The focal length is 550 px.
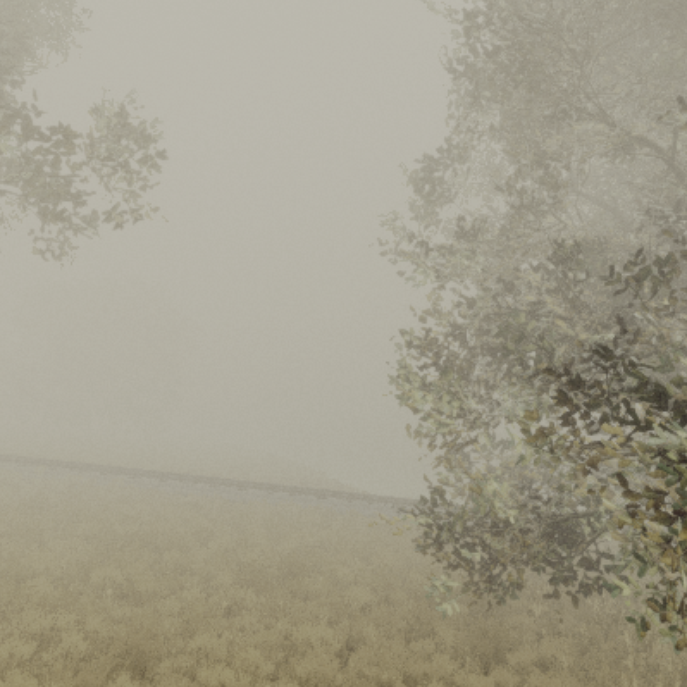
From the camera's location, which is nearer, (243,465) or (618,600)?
(618,600)

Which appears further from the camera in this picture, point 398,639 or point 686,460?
point 398,639

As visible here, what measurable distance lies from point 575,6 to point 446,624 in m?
12.2

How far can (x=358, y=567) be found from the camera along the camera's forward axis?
50.4ft

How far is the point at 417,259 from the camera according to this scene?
10.3 m

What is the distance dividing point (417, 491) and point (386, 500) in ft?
82.5

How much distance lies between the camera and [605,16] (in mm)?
10274

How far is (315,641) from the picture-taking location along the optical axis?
979 cm

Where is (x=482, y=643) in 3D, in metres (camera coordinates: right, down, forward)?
(2.42, 5.10, 10.63)

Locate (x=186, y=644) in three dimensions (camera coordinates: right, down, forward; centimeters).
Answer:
(-243, 451, 919)

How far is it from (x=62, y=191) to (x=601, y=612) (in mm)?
14496

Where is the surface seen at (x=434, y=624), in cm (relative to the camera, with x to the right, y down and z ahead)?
(169, 515, 1138)

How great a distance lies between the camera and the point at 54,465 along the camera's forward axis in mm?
25630

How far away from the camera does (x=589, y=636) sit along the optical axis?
10.7 metres

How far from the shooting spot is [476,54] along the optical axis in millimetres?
9884

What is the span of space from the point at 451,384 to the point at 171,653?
600 centimetres

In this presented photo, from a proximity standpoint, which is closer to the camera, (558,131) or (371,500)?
(558,131)

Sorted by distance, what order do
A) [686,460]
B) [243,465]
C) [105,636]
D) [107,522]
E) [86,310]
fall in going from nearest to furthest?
[686,460] < [105,636] < [107,522] < [243,465] < [86,310]

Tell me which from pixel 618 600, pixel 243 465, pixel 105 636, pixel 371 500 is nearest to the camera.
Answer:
pixel 105 636
